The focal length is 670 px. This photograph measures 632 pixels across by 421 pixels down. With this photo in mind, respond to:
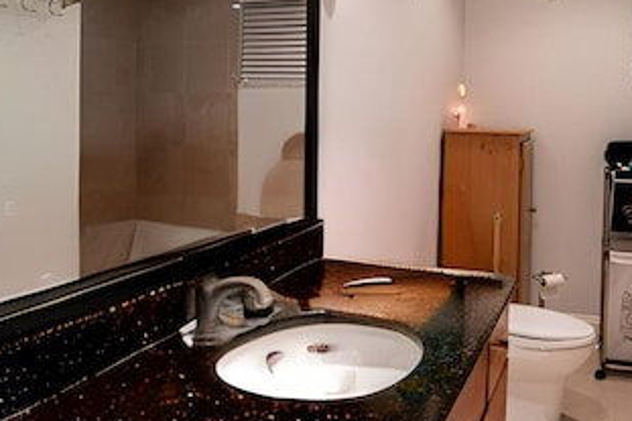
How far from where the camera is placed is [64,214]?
1.20 metres

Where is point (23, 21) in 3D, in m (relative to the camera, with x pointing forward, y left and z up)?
(1.07, 0.45, 0.30)

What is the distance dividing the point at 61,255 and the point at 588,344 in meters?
2.25

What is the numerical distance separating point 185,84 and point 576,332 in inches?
81.7

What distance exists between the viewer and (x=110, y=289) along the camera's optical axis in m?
1.24

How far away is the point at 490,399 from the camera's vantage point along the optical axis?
1570 millimetres

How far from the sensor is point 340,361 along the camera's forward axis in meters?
1.46

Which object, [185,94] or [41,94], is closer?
[41,94]

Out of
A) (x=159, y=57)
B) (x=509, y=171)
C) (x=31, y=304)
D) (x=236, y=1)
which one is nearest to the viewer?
(x=31, y=304)

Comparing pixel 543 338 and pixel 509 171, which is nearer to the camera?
pixel 543 338

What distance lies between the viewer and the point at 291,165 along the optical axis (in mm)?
1881

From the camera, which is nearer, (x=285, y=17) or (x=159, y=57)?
(x=159, y=57)

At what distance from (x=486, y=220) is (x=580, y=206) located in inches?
30.5

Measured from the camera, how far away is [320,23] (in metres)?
1.93

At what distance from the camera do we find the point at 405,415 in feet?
3.33

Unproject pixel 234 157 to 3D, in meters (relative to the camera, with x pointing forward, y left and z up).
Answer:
(1.64, 0.19, 0.13)

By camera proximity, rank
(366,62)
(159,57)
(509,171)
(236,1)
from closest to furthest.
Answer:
(159,57)
(236,1)
(366,62)
(509,171)

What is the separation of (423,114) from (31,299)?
2.34 metres

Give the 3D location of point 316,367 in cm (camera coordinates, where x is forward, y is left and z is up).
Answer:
(145, -1, -32)

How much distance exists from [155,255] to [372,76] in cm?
128

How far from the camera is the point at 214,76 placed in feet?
5.02

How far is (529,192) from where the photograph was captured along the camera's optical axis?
12.4ft

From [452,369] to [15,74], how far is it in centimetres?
86
